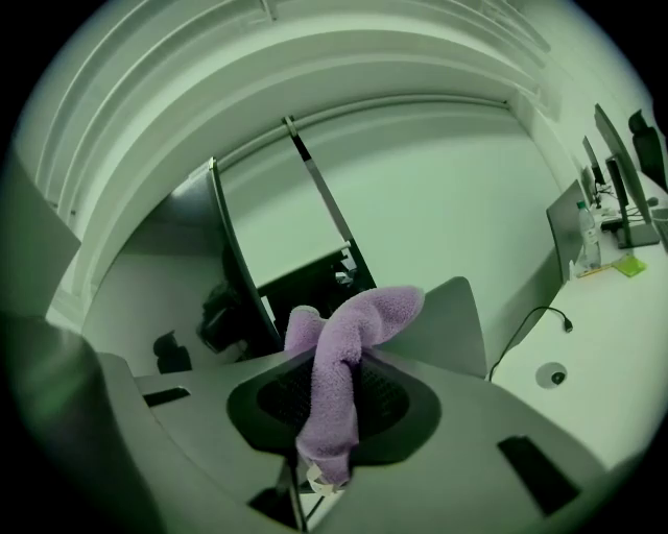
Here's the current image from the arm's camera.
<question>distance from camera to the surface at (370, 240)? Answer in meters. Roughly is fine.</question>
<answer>0.53 m</answer>
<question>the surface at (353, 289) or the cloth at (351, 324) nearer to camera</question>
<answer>the cloth at (351, 324)</answer>
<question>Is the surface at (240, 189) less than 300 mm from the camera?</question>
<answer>no</answer>
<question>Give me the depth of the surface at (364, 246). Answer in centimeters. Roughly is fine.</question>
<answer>53 cm</answer>
